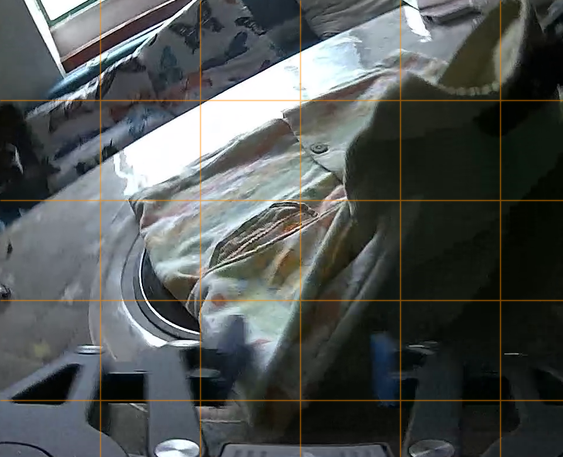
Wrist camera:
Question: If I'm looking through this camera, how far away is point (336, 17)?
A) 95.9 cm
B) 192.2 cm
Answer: B

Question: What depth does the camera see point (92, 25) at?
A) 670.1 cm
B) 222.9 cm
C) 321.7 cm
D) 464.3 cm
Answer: B

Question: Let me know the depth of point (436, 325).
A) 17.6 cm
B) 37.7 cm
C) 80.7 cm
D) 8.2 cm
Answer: A

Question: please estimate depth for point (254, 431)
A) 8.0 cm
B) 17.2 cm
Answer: B

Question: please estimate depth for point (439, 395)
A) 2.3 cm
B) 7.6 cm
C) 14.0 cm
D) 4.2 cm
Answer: B

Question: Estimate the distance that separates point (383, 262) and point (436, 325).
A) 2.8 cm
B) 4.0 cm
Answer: B

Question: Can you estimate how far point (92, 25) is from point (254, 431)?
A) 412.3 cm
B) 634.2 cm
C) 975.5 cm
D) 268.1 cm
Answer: D

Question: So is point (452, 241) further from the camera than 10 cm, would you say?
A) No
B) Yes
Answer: B

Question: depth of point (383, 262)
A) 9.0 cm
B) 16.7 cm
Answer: B

